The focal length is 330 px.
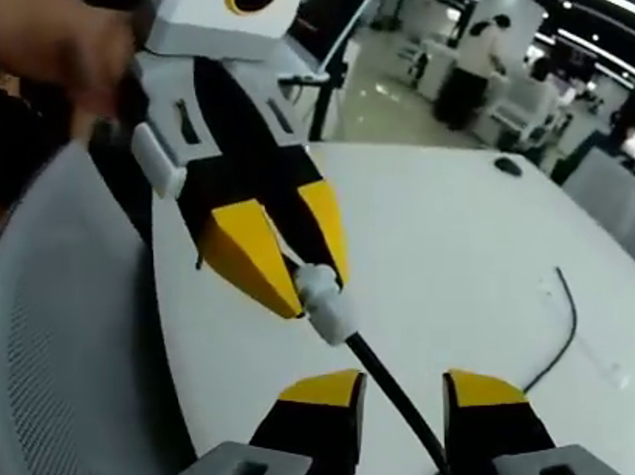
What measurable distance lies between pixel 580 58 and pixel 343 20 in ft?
11.277

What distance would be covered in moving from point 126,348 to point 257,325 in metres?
0.155

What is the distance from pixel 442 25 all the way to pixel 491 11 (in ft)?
3.270

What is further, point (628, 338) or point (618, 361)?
point (628, 338)

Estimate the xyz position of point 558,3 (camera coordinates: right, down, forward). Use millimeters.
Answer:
(4019, -4216, 3501)

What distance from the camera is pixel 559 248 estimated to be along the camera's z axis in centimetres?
62.1

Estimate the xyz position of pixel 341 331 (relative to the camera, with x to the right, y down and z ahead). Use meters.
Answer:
(0.008, 0.036, 0.121)

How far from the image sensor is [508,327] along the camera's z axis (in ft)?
1.383

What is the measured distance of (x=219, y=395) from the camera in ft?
0.943

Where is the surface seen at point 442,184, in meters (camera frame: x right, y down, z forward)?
(0.282, -0.120, 0.701)

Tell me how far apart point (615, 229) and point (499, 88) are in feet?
9.041

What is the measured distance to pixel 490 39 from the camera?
2589 mm

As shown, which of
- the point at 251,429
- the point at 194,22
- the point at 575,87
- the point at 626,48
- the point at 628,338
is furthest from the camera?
the point at 626,48

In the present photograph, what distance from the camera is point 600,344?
413 millimetres

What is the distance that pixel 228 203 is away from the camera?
0.109m

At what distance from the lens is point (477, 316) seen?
42.9cm

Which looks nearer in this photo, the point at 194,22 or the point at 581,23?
the point at 194,22

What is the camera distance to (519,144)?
103.24 inches

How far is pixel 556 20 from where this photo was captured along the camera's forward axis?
3958 mm

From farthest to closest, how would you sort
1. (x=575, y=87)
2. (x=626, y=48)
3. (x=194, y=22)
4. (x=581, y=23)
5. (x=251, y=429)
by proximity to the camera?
1. (x=581, y=23)
2. (x=626, y=48)
3. (x=575, y=87)
4. (x=251, y=429)
5. (x=194, y=22)

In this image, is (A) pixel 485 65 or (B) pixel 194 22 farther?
(A) pixel 485 65

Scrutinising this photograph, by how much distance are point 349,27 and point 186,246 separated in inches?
18.68

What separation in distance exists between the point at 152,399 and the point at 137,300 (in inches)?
4.66
